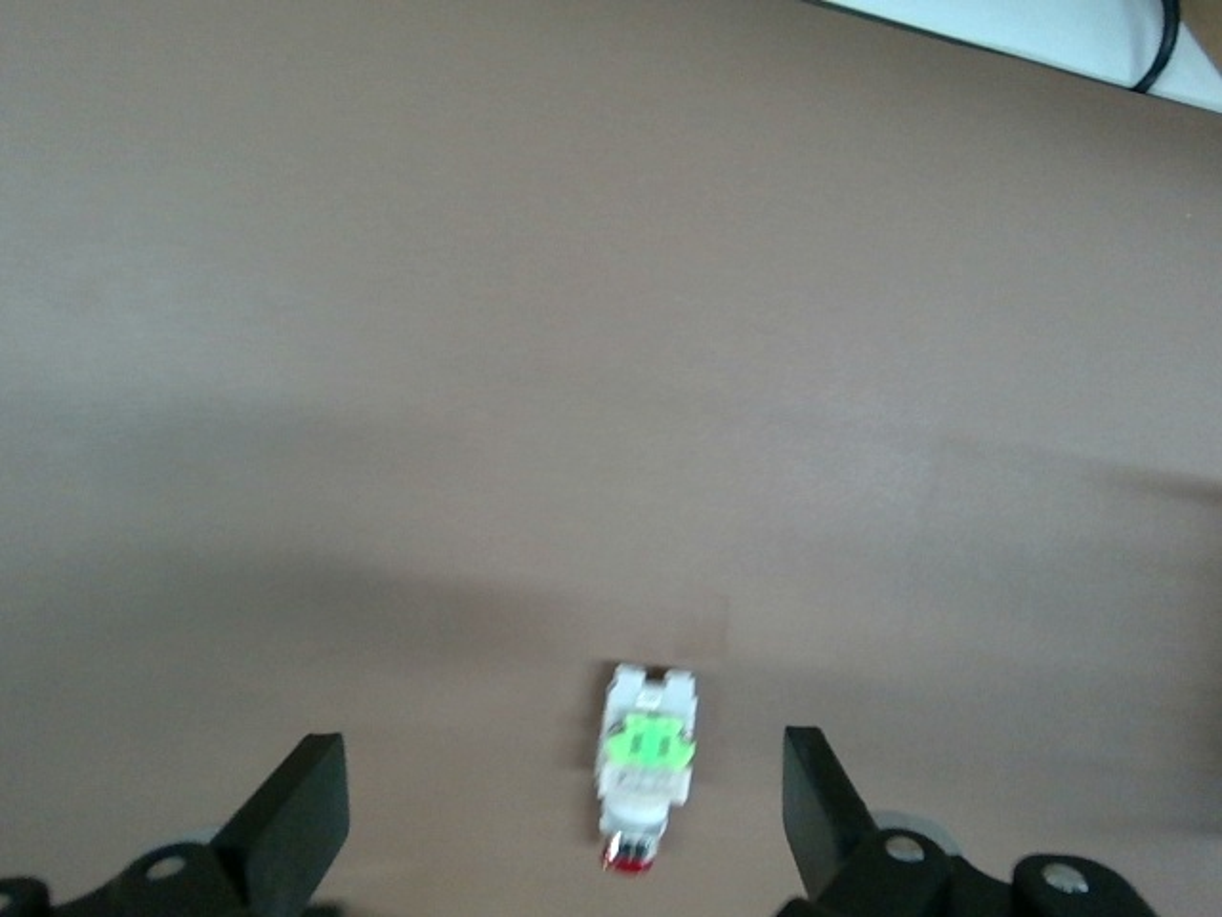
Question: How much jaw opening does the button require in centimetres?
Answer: ~4.0 centimetres.

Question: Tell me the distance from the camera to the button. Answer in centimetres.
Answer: ~30.7 centimetres.

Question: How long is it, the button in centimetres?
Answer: ~8.1 centimetres.

